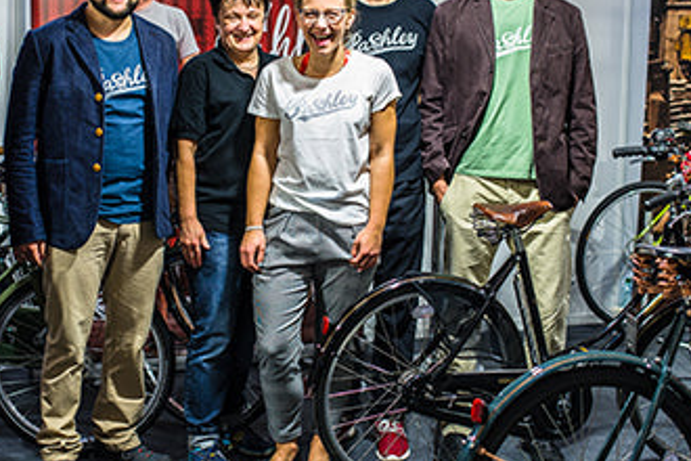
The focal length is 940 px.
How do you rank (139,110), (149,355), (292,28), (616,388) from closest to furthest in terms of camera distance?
(616,388)
(139,110)
(149,355)
(292,28)

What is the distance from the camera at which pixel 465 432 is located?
320cm

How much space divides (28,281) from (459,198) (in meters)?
1.52

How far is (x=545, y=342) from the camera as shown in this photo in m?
3.16

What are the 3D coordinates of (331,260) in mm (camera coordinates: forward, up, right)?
(2932, -92, -45)

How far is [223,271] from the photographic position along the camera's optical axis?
3003 millimetres

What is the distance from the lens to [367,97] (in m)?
2.88

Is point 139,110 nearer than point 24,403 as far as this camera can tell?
Yes

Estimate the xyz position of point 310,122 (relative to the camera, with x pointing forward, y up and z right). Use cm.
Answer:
(284, 33, -11)

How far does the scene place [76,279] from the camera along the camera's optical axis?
112 inches

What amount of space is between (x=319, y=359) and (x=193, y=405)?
50cm

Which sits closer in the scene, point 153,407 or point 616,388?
point 616,388

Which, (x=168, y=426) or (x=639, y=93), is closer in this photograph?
(x=168, y=426)

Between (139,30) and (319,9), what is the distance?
1.89 ft

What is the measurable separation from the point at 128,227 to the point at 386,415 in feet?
3.28

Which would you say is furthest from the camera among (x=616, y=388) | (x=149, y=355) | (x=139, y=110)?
(x=149, y=355)

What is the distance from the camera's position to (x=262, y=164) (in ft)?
9.49

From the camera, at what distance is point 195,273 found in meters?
3.04

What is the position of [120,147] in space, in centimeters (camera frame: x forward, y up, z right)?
(285, 25, -70)

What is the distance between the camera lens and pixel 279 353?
293cm

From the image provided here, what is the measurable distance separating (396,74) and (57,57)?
117 centimetres

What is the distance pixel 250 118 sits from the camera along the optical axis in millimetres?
2971

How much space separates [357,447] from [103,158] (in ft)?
4.04
